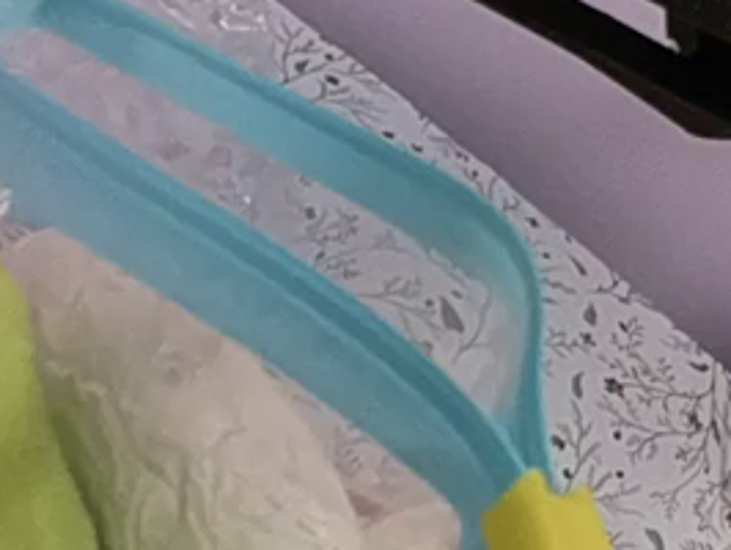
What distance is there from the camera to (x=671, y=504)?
22.98 inches

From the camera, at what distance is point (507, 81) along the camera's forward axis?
2.749 ft

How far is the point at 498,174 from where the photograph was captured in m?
0.868

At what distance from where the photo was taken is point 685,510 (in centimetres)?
58.5

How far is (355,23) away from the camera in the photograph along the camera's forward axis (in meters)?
0.897

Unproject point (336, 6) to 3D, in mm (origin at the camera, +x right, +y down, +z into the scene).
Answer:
(-32, -264, 903)

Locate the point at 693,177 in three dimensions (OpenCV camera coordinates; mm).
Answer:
(285, -87, 781)

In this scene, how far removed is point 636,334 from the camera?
0.723m

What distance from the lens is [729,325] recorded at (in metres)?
0.807

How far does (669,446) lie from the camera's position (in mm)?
630

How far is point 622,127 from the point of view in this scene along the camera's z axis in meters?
0.801

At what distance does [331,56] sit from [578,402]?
393mm

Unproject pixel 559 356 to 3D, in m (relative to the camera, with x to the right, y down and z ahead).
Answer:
(0.136, 0.057, 0.649)
